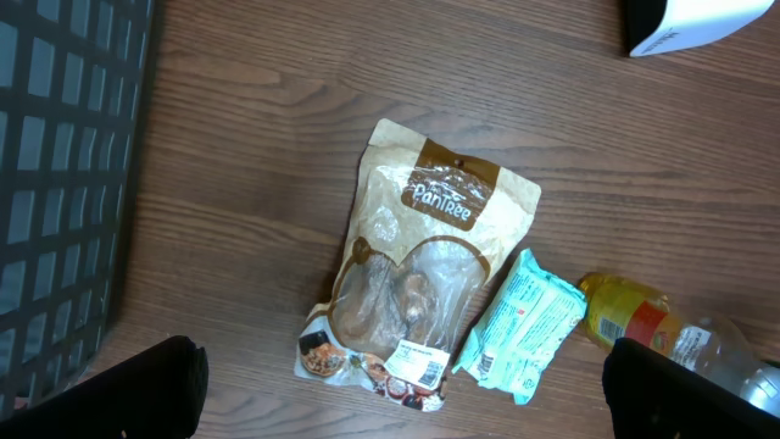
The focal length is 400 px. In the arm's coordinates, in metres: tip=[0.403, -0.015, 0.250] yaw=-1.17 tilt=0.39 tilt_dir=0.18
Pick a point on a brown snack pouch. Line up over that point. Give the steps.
Brown snack pouch: pixel (445, 206)
Going straight down, the gripper lands at: (366, 240)
Gap right in the image ≈ 0.066 m
Gap up in the image ≈ 0.027 m
Image right, in the arm's axes = (cos(yaw), sin(yaw)) = (cos(-1.17), sin(-1.17)) = (0.390, -0.921)
Image up, in the arm's axes = (-sin(yaw), cos(yaw)) = (0.921, 0.390)
Move = gap right * image right + gap up * image up = 0.066 * (0.390, -0.921) + 0.027 * (0.921, 0.390) = (0.051, -0.050) m
Goal = tip + move = (0.403, -0.015) + (0.051, -0.050) = (0.454, -0.065) m
Length of the move = sqrt(0.051^2 + (-0.050)^2) = 0.071 m
Lined up already (within 0.02 m)? 0.071 >= 0.02, so no
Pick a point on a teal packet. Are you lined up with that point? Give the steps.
Teal packet: pixel (534, 312)
Going straight down, the gripper lands at: (366, 240)
Gap right in the image ≈ 0.143 m
Gap up in the image ≈ -0.063 m
Image right, in the arm's axes = (cos(yaw), sin(yaw)) = (cos(-1.17), sin(-1.17)) = (0.390, -0.921)
Image up, in the arm's axes = (-sin(yaw), cos(yaw)) = (0.921, 0.390)
Move = gap right * image right + gap up * image up = 0.143 * (0.390, -0.921) + (-0.063) * (0.921, 0.390) = (-0.002, -0.156) m
Goal = tip + move = (0.403, -0.015) + (-0.002, -0.156) = (0.401, -0.171) m
Length of the move = sqrt((-0.002)^2 + (-0.156)^2) = 0.156 m
Lined up (within 0.02 m)? 0.156 >= 0.02, so no
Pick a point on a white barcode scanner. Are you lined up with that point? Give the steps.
White barcode scanner: pixel (670, 24)
Going straight down, the gripper lands at: (366, 240)
Gap right in the image ≈ 0.225 m
Gap up in the image ≈ 0.166 m
Image right, in the arm's axes = (cos(yaw), sin(yaw)) = (cos(-1.17), sin(-1.17)) = (0.390, -0.921)
Image up, in the arm's axes = (-sin(yaw), cos(yaw)) = (0.921, 0.390)
Move = gap right * image right + gap up * image up = 0.225 * (0.390, -0.921) + 0.166 * (0.921, 0.390) = (0.241, -0.142) m
Goal = tip + move = (0.403, -0.015) + (0.241, -0.142) = (0.644, -0.157) m
Length of the move = sqrt(0.241^2 + (-0.142)^2) = 0.280 m
Lined up (within 0.02 m)? 0.280 >= 0.02, so no
